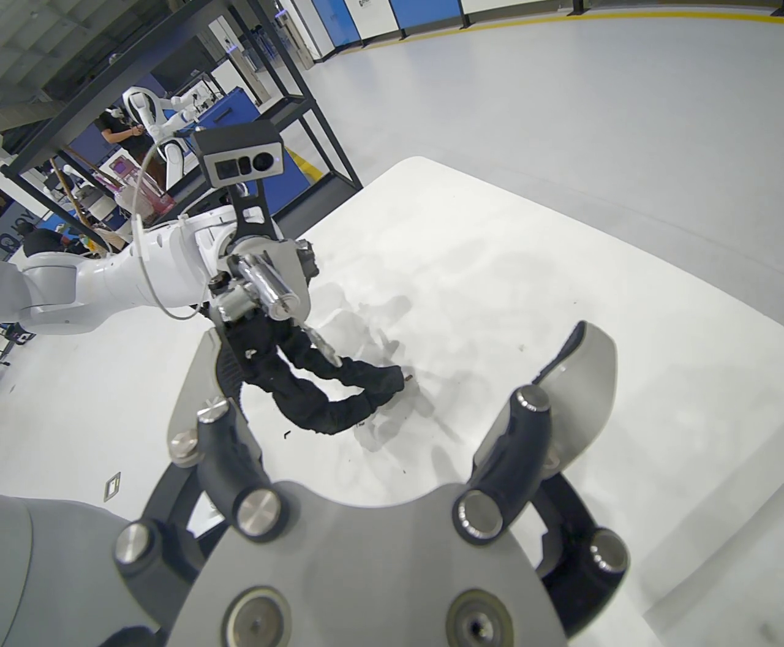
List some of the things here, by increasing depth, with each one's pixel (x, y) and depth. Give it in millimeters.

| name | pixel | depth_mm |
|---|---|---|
| black metal shelf | [166, 38] | 705 |
| blue cabinet | [236, 108] | 1666 |
| blue cabinet | [335, 17] | 4210 |

